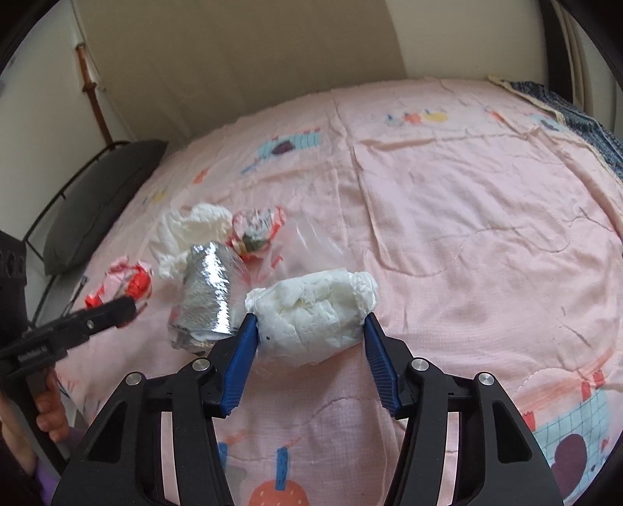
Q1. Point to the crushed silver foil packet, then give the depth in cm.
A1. (206,296), 13 centimetres

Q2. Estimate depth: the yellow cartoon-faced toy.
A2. No yellow cartoon-faced toy in view, so I can't say.

